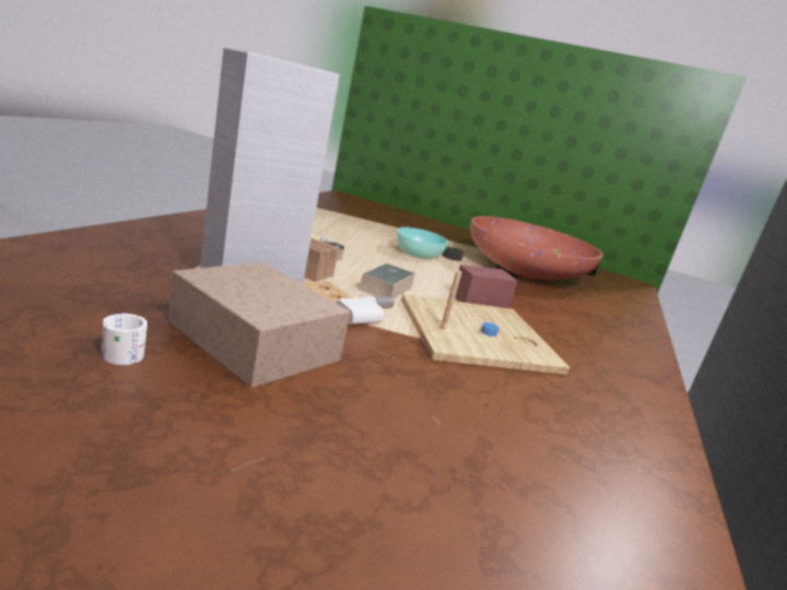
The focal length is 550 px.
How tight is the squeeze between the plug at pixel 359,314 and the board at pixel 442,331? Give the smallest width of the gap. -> 4.0 cm
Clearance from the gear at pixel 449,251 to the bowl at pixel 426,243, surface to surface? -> 0.8 cm
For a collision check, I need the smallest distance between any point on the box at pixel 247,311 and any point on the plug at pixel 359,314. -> 4.8 cm
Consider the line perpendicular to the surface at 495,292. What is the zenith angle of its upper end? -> 90 deg
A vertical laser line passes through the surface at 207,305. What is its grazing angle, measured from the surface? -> 0 deg
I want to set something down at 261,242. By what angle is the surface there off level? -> 90 deg
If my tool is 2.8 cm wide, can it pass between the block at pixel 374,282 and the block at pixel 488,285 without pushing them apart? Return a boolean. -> true
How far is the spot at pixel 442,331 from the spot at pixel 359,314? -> 9.3 cm
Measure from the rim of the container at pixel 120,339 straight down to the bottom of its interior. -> 2.6 cm
